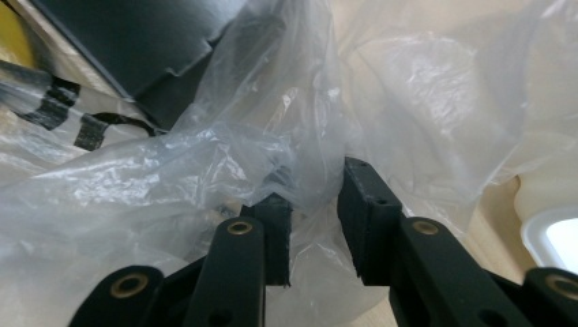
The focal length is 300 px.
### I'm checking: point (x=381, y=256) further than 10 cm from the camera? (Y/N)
N.

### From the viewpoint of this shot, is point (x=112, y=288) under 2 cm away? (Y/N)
N.

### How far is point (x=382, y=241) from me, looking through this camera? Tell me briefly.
7.7 cm, roughly.

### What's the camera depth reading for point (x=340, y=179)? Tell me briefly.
9.8 cm, roughly.

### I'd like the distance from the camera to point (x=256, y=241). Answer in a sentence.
It's roughly 6.7 cm from the lens.

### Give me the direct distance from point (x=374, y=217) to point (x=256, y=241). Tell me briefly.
About 3.0 cm, straight-line.

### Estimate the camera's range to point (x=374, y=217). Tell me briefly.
About 7.5 cm from the camera.

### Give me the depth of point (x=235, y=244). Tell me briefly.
Maybe 6.6 cm.

